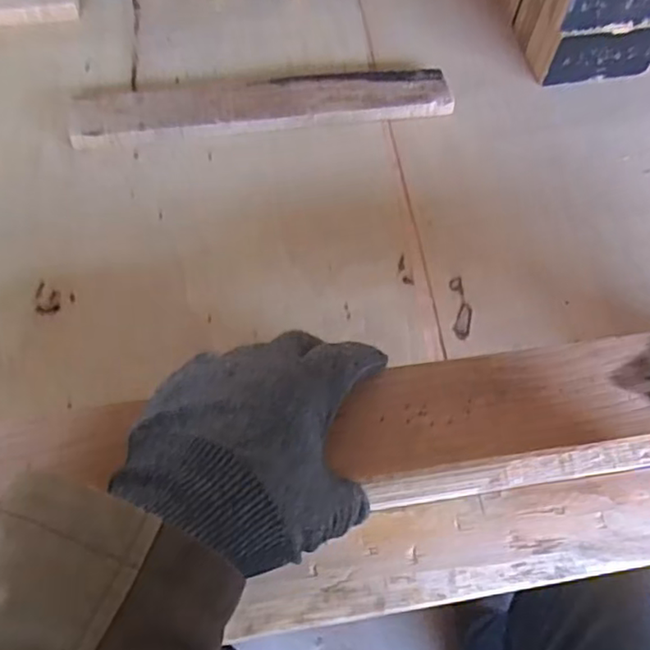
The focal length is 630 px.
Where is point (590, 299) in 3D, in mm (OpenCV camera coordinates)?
(218, -21, 522)

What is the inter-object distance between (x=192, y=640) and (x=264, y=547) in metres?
0.045

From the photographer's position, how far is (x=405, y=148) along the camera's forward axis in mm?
586

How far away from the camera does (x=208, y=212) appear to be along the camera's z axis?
0.543 m

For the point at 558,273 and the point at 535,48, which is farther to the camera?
the point at 535,48

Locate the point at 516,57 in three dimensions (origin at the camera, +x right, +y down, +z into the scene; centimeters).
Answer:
(19.6, -27.3, 64.7)

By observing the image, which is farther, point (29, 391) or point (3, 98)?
point (3, 98)

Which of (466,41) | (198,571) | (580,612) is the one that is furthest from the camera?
(466,41)

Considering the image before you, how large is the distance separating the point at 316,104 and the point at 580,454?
37.7cm

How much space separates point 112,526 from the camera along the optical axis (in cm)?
22.9

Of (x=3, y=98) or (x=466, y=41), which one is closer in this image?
(x=3, y=98)

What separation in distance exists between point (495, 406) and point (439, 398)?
0.102ft

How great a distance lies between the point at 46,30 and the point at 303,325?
1.362 feet

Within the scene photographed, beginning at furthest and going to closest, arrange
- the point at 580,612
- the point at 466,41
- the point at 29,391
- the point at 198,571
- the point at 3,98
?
the point at 466,41
the point at 3,98
the point at 580,612
the point at 29,391
the point at 198,571

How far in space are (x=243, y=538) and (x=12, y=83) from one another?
0.534m

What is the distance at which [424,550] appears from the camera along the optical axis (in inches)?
16.20

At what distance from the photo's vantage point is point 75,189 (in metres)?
0.550

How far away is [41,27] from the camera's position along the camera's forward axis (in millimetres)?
634

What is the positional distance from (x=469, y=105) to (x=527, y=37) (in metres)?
0.114

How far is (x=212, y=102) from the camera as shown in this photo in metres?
0.578

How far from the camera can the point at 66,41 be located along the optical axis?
62.9cm

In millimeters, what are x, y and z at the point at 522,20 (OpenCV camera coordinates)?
(201, -310, 645)

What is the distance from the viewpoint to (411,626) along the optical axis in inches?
37.15
